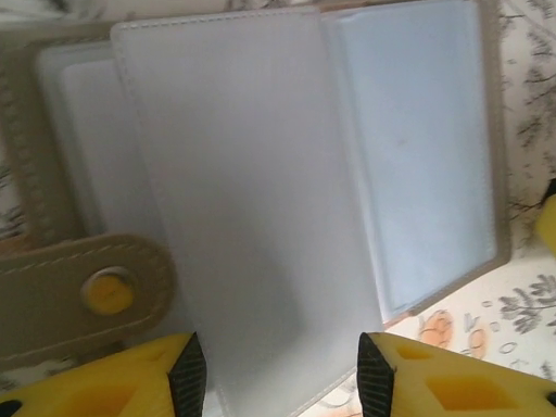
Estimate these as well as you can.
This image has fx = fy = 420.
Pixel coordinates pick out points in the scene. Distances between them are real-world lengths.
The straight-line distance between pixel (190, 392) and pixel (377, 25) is 110 millimeters.
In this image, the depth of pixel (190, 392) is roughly 82 millimeters.
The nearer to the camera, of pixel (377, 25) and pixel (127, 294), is pixel (127, 294).
